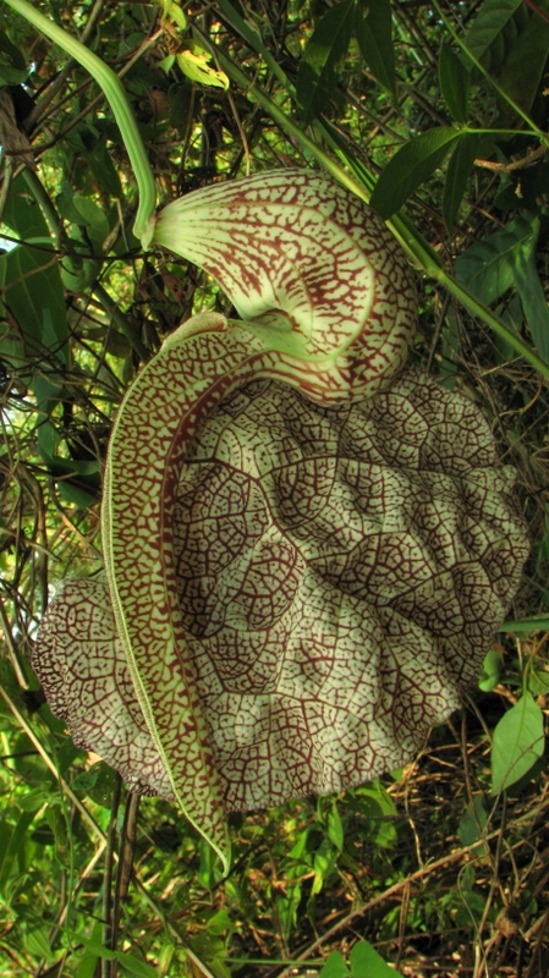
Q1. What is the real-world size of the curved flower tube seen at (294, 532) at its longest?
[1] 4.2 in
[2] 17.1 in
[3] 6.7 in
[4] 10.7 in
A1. 3

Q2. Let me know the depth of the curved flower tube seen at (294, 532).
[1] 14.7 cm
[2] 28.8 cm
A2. 2

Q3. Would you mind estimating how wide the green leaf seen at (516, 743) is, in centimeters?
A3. 1.6 cm.

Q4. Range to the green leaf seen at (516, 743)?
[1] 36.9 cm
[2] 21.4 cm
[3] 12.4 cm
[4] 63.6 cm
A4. 1

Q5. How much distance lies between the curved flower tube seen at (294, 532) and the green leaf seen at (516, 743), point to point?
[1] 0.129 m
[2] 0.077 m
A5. 1

